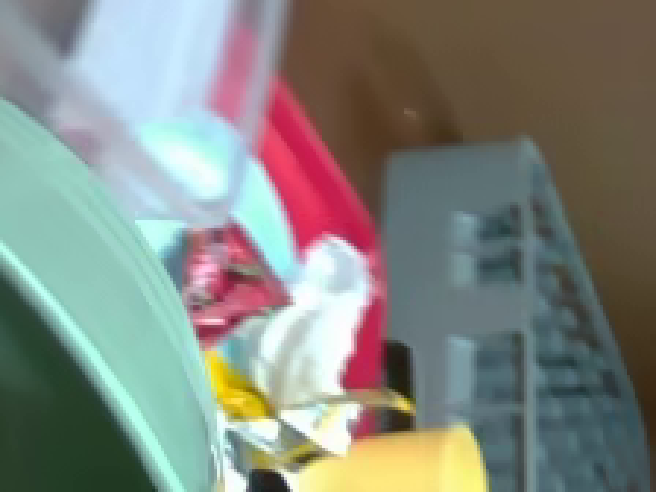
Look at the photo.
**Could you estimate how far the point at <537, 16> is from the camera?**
692 millimetres

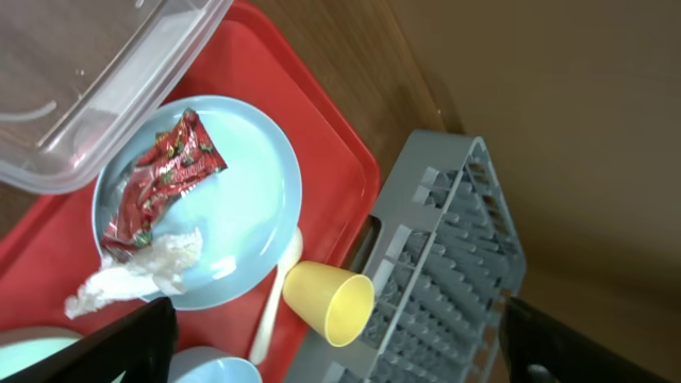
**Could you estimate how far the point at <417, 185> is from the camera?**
476 millimetres

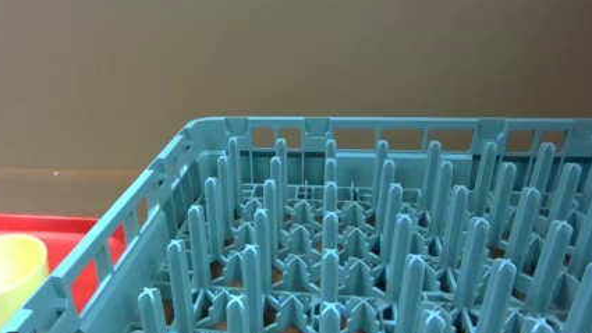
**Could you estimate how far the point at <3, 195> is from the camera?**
569 millimetres

